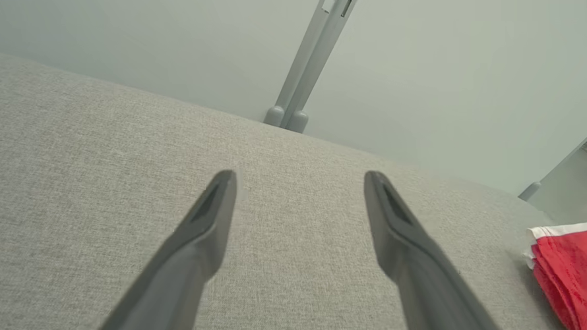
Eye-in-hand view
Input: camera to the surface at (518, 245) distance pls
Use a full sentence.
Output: The range from the camera to the surface at (518, 245) is 416 mm.
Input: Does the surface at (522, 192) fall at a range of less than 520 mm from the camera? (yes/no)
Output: no
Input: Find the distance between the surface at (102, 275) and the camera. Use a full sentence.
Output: The surface at (102, 275) is at a depth of 169 mm.
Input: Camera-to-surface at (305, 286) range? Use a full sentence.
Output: Looking through the camera, the surface at (305, 286) is about 217 mm away.
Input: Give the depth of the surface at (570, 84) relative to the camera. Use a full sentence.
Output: The range from the camera to the surface at (570, 84) is 837 mm.
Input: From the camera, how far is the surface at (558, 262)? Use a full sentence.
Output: The picture puts the surface at (558, 262) at a depth of 322 mm.
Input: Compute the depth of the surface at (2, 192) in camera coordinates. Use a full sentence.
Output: Along the camera's viewing axis, the surface at (2, 192) is 179 mm out.
